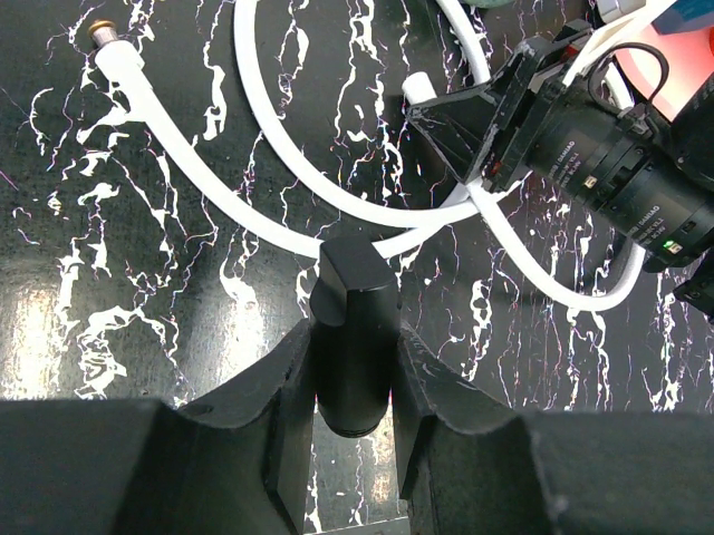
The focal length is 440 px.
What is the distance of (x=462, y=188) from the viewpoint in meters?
0.371

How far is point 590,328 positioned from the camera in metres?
0.466

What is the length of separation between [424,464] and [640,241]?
9.85 inches

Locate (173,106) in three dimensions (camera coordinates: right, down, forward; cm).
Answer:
(-12.1, -10.8, 28.2)

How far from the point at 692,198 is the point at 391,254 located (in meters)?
0.191

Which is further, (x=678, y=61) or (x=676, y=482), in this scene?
(x=678, y=61)

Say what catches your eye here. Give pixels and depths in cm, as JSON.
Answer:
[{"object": "white hose", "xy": [222, 191], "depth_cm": 28.5}, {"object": "black cylindrical end fitting", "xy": [354, 292], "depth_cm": 10.1}]

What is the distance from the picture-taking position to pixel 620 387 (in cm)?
48.7

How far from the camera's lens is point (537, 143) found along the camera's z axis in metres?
0.268

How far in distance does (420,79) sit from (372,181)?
8.9 cm

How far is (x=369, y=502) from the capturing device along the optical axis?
0.340 meters

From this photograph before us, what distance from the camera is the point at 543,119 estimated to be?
0.248 m

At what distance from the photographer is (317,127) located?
328 millimetres

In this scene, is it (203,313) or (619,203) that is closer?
(619,203)

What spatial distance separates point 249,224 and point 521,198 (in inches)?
10.62

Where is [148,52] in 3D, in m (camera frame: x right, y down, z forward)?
(-0.135, -0.141, 0.277)

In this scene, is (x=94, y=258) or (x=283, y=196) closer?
(x=94, y=258)

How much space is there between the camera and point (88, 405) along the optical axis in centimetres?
3.4
